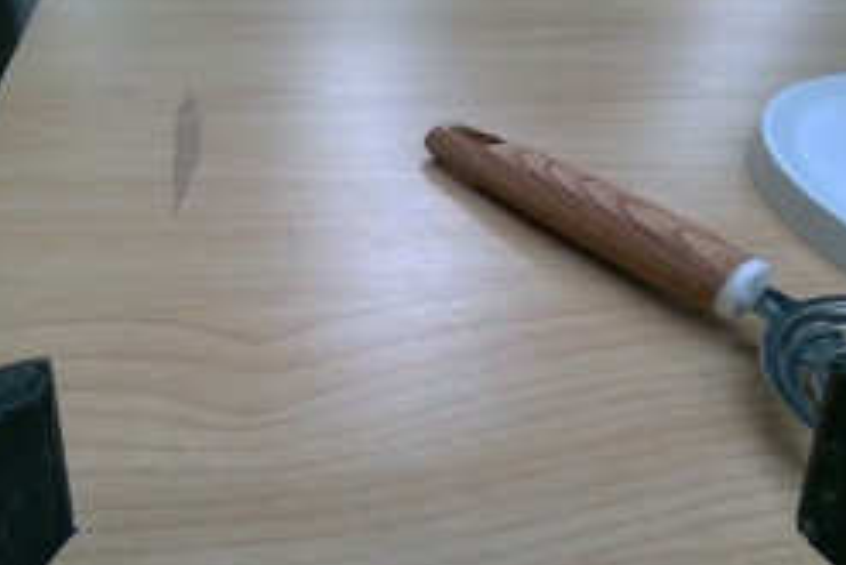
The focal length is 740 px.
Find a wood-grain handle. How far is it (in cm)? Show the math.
Location: (642, 237)
Opposite edges: (580, 244), (609, 185)
Size in pixels = √((609 - 580)² + (244 - 185)²) = 66 px
Real size ≈ 1.9 cm
Distance = focal length × real size / size in pixels = 740 × 1.9 / 66 = 21.3 cm
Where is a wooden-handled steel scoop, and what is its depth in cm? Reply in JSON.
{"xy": [834, 330], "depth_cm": 18.2}
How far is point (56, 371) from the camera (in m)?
0.177
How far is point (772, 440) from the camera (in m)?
0.173
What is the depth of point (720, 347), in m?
0.197
